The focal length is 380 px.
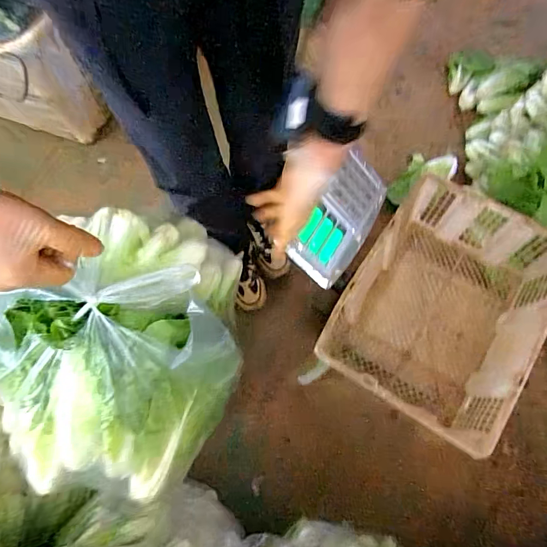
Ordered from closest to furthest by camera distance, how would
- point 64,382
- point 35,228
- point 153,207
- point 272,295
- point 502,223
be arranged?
1. point 35,228
2. point 64,382
3. point 502,223
4. point 272,295
5. point 153,207

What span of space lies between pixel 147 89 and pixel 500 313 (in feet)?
2.74

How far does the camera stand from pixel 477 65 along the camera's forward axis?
1.22 metres

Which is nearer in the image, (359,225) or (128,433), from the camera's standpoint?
(128,433)

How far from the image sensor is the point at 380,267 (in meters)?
0.92

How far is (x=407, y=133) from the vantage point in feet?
3.94

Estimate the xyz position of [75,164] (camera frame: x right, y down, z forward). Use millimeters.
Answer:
(-628, -345, 1268)

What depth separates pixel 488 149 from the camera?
107.2cm

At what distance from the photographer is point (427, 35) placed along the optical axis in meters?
1.29

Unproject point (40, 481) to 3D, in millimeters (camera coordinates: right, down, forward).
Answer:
(-306, 275, 503)

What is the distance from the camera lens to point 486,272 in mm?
884

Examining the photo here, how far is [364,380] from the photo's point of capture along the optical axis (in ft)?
2.31

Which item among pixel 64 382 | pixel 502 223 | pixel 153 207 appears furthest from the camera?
pixel 153 207

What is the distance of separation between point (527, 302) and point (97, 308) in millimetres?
818

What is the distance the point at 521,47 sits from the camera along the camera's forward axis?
1195 millimetres

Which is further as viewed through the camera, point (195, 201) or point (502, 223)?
point (502, 223)

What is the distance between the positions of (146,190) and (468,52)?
1142mm

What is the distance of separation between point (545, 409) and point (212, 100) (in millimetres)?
1179

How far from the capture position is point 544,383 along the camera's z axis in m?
1.13

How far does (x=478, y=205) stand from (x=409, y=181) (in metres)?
0.34

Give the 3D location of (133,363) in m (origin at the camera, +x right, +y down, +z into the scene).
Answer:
(-0.171, 0.111, 0.472)

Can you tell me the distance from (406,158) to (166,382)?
984 mm

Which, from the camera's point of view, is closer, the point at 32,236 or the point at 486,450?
the point at 32,236
